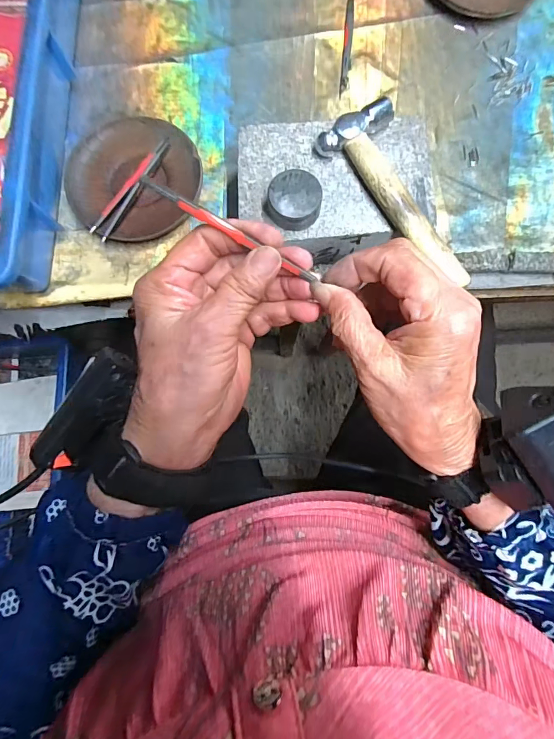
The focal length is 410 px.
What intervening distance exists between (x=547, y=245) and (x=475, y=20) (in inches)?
9.35

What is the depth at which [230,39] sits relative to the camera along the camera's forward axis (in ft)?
1.195

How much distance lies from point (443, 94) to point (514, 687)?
0.437m

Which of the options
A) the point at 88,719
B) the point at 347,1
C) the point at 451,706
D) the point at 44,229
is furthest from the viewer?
the point at 347,1

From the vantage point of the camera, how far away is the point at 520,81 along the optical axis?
1.170ft

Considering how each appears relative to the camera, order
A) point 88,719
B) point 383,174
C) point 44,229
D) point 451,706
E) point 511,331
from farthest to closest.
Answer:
point 511,331, point 44,229, point 383,174, point 88,719, point 451,706

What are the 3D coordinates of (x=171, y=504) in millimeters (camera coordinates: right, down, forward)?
(-56, 70, 231)

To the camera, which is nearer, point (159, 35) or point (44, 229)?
point (44, 229)

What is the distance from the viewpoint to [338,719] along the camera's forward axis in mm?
177

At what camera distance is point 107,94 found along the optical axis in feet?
1.211

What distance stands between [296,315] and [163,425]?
94 mm

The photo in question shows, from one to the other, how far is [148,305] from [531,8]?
47.8cm

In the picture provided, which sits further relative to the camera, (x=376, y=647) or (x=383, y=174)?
(x=383, y=174)

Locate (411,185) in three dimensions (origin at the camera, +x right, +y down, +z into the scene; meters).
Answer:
(0.102, -0.139, 0.291)

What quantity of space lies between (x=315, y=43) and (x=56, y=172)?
27.2 centimetres

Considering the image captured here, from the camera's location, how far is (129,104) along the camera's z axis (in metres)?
0.367

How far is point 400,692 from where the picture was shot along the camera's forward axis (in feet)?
0.587

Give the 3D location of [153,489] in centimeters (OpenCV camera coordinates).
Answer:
(-6.1, 5.8, 21.4)

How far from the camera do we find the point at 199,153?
1.156ft

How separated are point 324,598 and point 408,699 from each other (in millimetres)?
66

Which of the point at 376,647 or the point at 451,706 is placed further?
the point at 376,647

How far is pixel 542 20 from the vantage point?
36.0 centimetres

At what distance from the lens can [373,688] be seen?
182 mm
